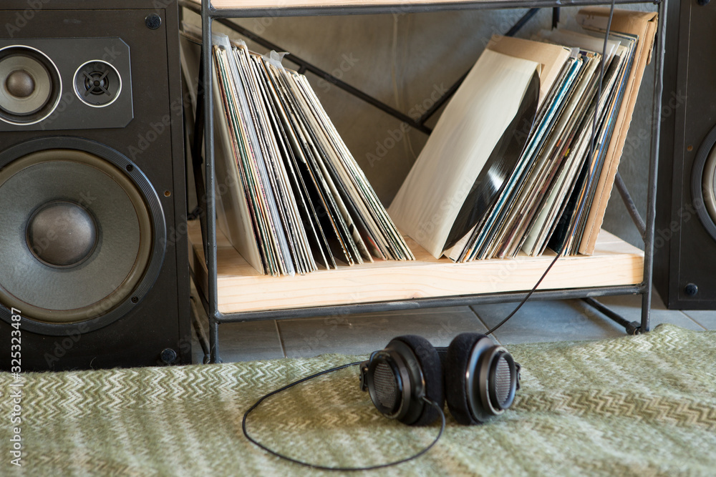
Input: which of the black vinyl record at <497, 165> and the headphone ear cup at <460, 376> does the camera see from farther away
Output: black vinyl record
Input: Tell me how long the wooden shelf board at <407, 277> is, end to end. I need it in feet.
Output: 2.0
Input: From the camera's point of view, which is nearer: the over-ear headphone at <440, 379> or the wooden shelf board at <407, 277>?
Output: over-ear headphone
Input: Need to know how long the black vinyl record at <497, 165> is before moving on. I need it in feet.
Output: 0.9
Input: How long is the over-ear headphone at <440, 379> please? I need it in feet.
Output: 0.6
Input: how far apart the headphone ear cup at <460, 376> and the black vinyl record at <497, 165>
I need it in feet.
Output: 1.3
